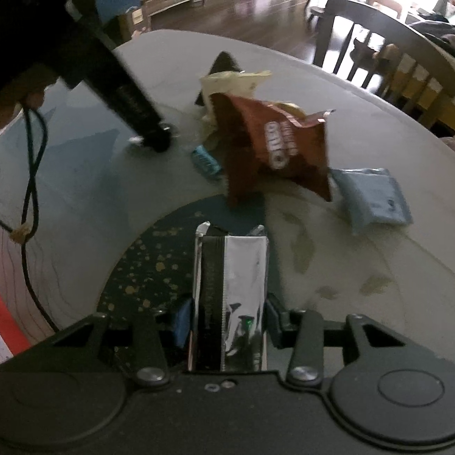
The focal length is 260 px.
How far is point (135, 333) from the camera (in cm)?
7.7
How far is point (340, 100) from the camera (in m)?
0.258
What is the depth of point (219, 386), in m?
0.054
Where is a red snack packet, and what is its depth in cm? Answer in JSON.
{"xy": [266, 139], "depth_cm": 16.7}
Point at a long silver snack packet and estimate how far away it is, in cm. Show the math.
Position in the image: (229, 264)
Endpoints: (193, 296), (265, 298)
Size in pixels = √((265 - 193)² + (298 - 296)²) = 72 px
Real size ≈ 3.4 cm
Distance = focal length × real size / size in pixels = 260 × 3.4 / 72 = 12.3 cm
